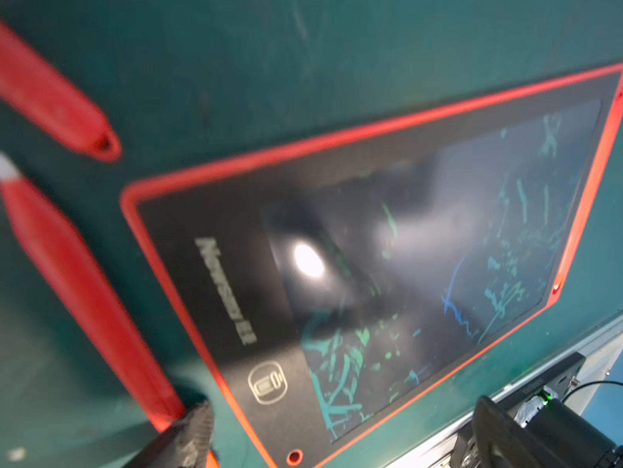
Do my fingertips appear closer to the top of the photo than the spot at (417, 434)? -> Yes.
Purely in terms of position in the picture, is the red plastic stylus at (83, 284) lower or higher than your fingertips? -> In the picture, the red plastic stylus at (83, 284) appears higher than the fingertips.
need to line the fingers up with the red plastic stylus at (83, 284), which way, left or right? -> Pretty sure it's left.
